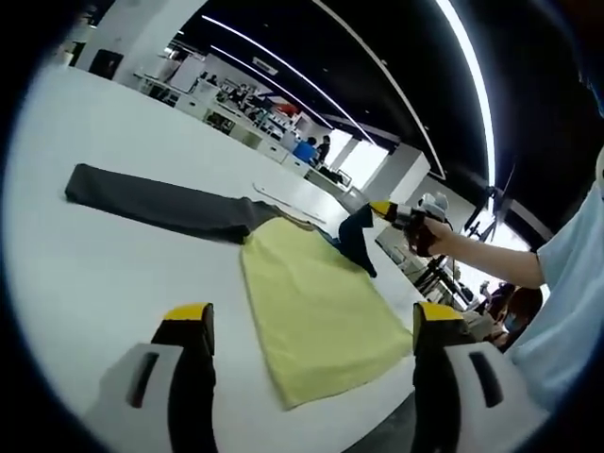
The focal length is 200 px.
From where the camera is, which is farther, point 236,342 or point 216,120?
point 216,120

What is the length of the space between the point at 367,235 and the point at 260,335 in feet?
3.13

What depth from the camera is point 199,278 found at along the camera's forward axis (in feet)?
0.60

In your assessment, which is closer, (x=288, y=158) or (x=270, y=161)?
(x=270, y=161)

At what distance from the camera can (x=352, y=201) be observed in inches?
121.26

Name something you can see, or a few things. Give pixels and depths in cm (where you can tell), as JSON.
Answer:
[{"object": "dark grey sleeve", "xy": [151, 198], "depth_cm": 21.2}, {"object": "white table", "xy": [84, 275]}, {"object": "blue sleeve", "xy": [357, 239], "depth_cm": 49.5}]

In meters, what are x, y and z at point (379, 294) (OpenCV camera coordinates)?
(0.168, 0.179, 0.445)

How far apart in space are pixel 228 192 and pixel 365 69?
3.46 metres

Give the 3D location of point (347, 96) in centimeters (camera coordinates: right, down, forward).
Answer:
(83.6, -287.7, 387.8)

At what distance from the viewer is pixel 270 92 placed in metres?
5.23

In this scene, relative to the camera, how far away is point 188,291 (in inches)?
6.27

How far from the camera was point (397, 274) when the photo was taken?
2.503ft

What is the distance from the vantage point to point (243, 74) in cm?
459.9

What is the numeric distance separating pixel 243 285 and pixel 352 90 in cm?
444.1

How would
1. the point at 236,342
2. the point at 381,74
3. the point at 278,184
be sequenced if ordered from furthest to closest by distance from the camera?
the point at 381,74 → the point at 278,184 → the point at 236,342

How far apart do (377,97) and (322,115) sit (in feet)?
8.65

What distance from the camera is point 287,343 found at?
0.600 ft

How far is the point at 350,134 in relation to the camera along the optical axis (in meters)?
5.40
